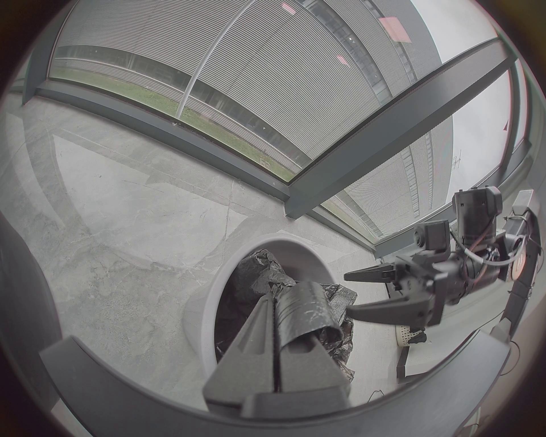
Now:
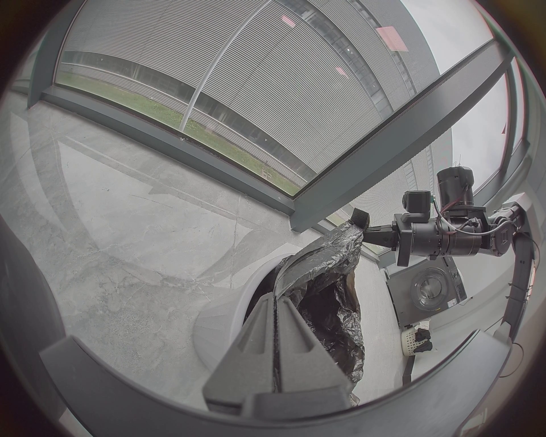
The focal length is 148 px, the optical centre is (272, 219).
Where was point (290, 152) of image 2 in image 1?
[285, 137]
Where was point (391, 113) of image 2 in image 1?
[389, 100]
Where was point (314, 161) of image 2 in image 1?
[312, 149]
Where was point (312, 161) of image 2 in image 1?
[310, 149]
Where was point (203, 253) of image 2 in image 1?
[194, 237]
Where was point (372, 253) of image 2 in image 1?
[368, 243]
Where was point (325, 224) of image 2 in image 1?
[320, 210]
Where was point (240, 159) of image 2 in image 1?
[234, 144]
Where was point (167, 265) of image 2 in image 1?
[158, 249]
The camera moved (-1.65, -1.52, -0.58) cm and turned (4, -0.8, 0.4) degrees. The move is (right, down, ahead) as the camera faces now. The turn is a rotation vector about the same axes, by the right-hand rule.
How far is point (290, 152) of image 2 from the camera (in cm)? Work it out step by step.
Match in image 1: (285, 137)
Lens distortion: too large to triangulate
Depth by eye ≈ 54.9 cm
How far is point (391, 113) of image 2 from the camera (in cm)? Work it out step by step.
Match in image 1: (389, 100)
Lens distortion: too large to triangulate
Depth by eye ≈ 39.7 cm
